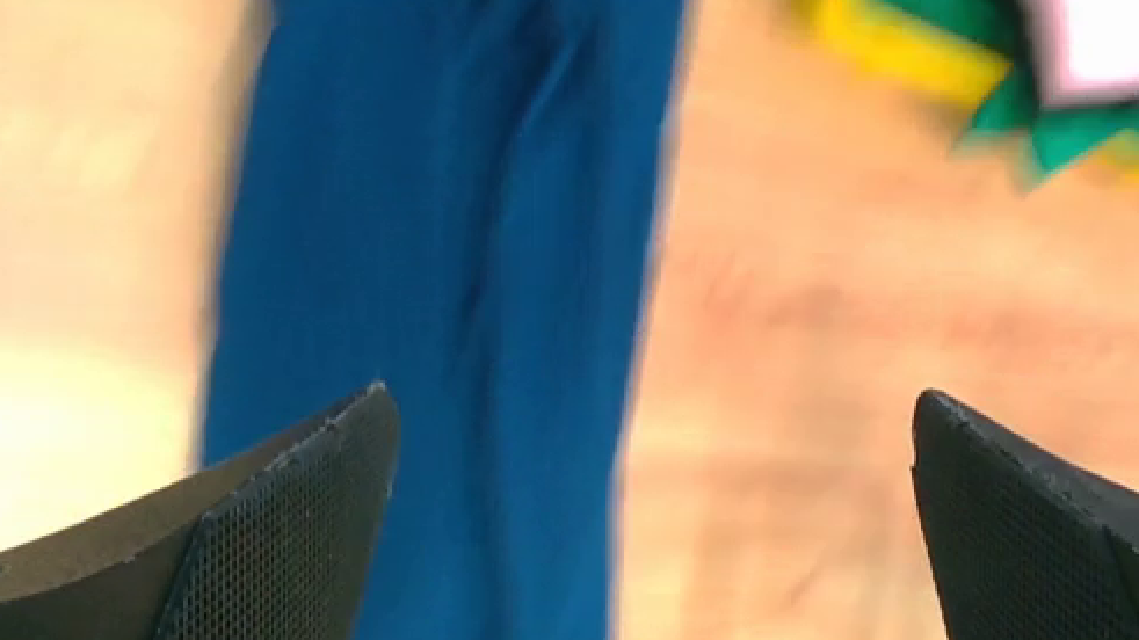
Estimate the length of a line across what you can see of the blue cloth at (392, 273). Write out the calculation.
Actual span: about 18.0 cm
Opposite edges: (223, 258), (641, 297)
Span in the image = sqrt((641 - 223)^2 + (297 - 258)^2) = 420 px
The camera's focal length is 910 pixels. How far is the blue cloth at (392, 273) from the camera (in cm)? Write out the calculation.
Depth = focal length * actual span / span in the image = 910 * 18.0 / 420 = 39.0 cm
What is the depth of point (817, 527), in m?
0.503
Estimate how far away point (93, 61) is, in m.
0.323
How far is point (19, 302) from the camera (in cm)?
31.7
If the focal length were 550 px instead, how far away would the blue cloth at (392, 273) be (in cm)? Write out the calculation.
Depth = focal length * actual span / span in the image = 550 * 18.0 / 420 = 23.6 cm
